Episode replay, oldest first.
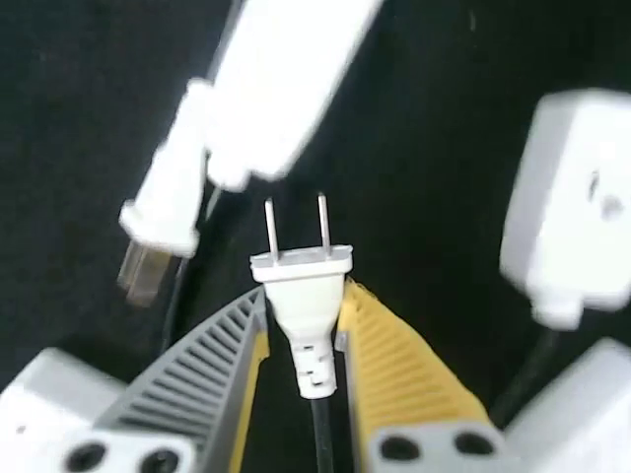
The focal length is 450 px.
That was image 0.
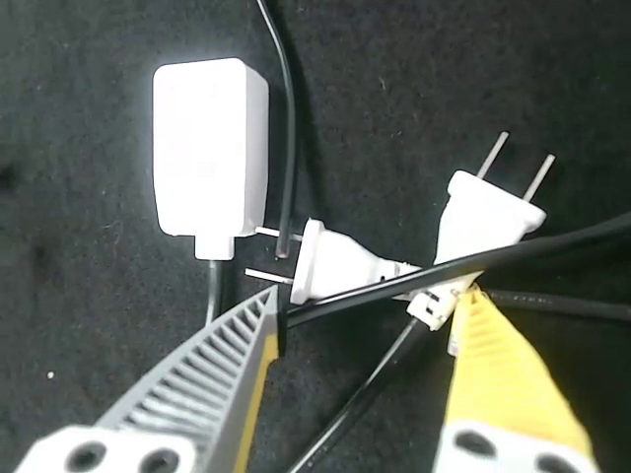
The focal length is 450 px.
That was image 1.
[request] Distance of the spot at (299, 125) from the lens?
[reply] 13.9cm
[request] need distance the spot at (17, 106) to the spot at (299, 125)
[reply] 11.3cm
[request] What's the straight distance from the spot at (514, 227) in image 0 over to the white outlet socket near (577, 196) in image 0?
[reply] 2.0cm
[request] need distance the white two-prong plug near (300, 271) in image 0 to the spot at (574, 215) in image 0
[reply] 6.4cm
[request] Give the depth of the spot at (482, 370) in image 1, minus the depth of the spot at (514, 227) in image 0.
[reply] -2.5cm
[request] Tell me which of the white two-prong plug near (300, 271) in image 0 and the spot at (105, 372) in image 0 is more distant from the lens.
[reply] The spot at (105, 372) in image 0
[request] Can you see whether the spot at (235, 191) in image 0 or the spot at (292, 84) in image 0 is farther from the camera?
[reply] The spot at (235, 191) in image 0
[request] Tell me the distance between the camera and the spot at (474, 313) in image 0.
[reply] 13.2cm
